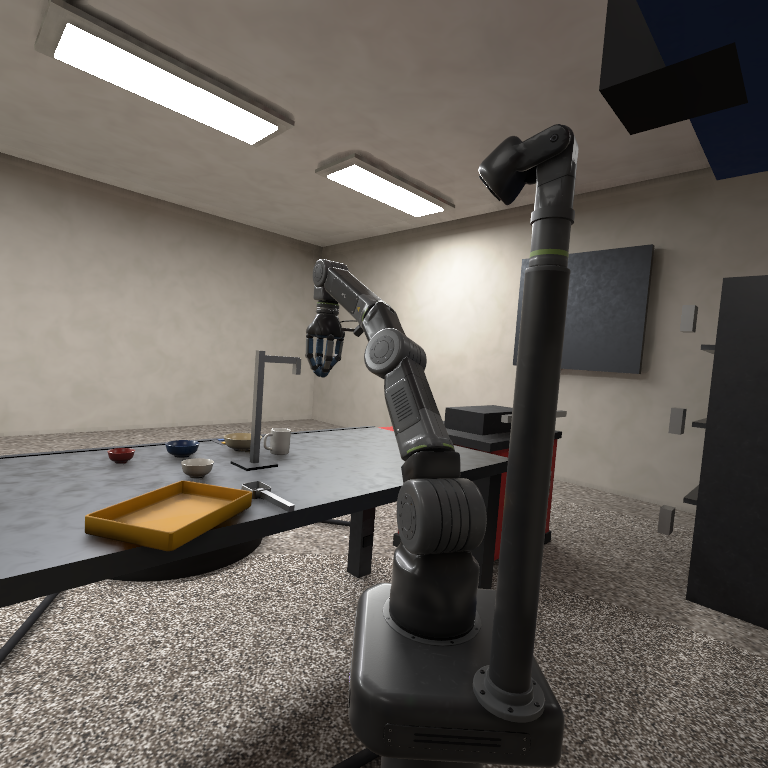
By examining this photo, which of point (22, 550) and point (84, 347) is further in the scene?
point (84, 347)

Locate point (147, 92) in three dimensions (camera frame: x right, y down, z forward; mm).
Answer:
(-1828, -2253, 3372)

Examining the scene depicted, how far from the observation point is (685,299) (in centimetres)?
426.0

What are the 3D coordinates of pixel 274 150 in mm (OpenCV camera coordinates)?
(-1118, -2384, 4454)

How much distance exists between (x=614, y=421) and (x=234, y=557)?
4.024 metres

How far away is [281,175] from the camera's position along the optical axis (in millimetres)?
5074

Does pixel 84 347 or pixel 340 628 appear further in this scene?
pixel 84 347

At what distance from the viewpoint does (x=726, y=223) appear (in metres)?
4.044

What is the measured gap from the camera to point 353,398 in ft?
25.073

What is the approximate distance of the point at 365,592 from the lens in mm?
783

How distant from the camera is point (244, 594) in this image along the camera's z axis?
7.387 feet

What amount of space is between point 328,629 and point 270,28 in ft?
11.502

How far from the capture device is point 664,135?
3658 millimetres

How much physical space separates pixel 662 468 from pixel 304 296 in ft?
20.311

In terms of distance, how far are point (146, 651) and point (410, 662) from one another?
1.703 m

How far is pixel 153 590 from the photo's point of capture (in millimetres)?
2227

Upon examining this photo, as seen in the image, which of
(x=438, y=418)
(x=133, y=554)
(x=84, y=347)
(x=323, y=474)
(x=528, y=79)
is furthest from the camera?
(x=84, y=347)

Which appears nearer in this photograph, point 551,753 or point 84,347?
point 551,753

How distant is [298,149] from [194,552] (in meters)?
4.409

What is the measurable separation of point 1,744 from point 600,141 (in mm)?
5105

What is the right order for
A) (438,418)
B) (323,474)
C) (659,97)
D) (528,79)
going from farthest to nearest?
(528,79) > (323,474) > (659,97) > (438,418)

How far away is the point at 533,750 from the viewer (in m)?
0.539

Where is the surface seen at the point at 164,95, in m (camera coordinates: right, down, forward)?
(-1.709, -2.246, 3.396)
